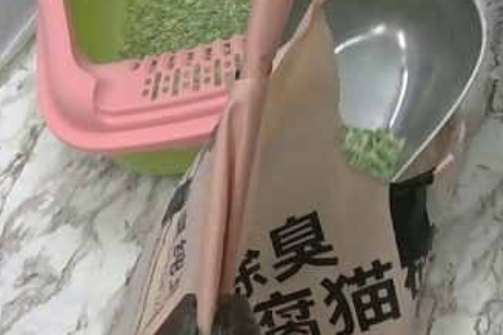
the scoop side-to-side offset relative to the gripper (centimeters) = right: 8
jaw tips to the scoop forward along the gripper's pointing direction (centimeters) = 14
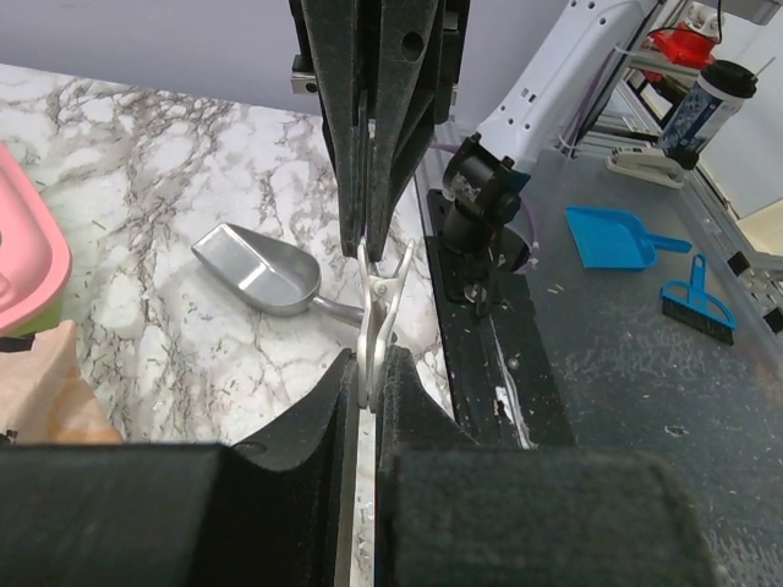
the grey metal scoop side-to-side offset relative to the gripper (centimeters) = left: 14
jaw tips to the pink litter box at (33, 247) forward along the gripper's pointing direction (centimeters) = 19
